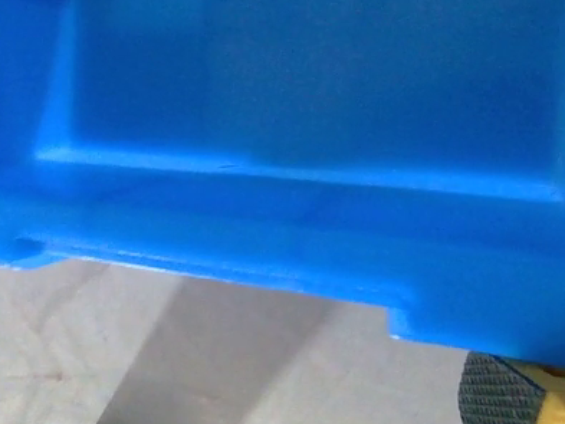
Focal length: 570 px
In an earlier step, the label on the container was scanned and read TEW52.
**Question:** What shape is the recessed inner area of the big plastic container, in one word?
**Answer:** Rectangular

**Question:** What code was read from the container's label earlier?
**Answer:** The label read TEW52.

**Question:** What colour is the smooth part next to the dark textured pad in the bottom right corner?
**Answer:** Yellow-orange

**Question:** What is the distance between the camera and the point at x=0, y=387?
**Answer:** 18.7 centimeters

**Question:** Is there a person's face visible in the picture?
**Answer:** No, there isn't.

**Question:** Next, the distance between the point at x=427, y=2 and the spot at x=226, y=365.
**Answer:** 10.8 centimeters

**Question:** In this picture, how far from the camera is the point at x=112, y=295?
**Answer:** 16.9 centimeters

